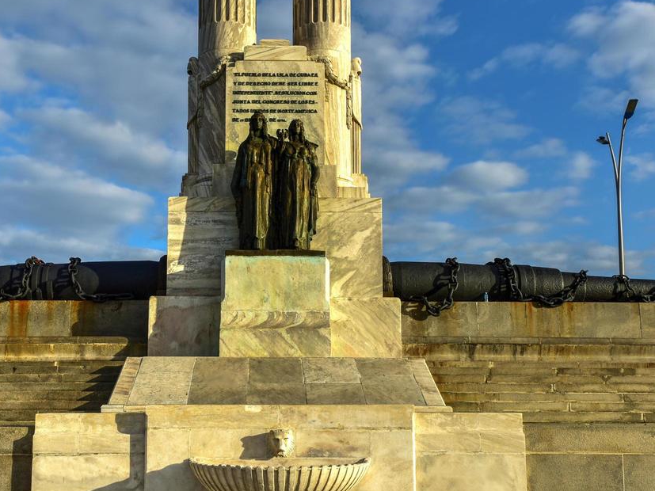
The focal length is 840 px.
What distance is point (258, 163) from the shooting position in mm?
10753

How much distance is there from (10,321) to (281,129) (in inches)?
191

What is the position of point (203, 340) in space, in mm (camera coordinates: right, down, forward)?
(-1606, 1221, 10688)

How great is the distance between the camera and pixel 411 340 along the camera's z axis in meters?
11.9

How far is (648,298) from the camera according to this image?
13.4 meters

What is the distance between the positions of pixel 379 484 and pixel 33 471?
10.6ft

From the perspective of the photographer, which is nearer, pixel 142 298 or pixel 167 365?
pixel 167 365

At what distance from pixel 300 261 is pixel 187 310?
1681mm

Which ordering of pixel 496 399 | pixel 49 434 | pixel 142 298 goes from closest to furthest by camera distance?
pixel 49 434, pixel 496 399, pixel 142 298

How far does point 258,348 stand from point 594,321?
5445 mm

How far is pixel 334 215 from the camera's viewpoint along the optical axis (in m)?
11.4

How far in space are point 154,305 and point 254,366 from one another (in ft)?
7.47

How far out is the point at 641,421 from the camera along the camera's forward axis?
931cm

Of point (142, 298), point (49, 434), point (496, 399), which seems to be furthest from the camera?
point (142, 298)

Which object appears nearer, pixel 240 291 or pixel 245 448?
pixel 245 448

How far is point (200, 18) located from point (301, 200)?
6.96 m

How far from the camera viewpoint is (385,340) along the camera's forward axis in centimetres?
1076

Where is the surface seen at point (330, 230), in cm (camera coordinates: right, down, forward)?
(4, -20, 1134)

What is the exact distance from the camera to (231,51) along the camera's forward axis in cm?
1554

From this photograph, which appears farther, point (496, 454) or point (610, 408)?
point (610, 408)

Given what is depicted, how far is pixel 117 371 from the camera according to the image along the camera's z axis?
9.98 metres

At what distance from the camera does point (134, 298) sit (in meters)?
12.2

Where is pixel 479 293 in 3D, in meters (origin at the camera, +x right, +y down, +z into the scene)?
(2.33, 0.74, 13.06)
